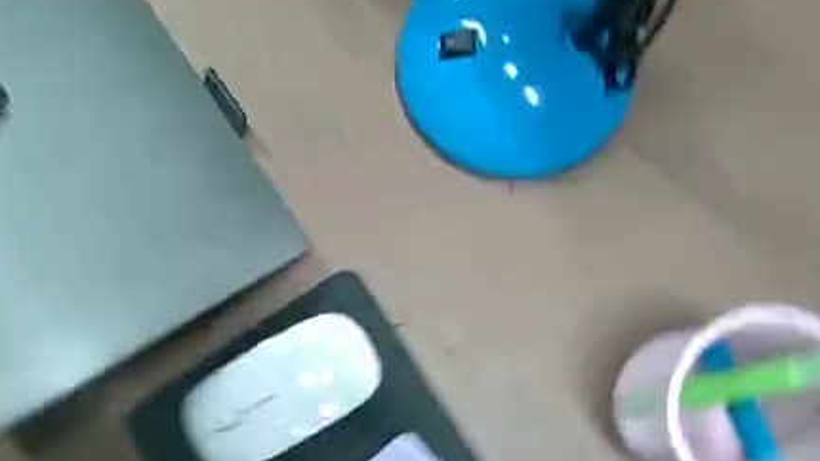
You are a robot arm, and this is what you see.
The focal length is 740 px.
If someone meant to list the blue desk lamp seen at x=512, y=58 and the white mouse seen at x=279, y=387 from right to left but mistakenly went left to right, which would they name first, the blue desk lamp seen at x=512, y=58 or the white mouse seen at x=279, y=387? the white mouse
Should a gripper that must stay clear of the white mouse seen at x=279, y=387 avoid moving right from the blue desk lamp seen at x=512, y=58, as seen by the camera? no
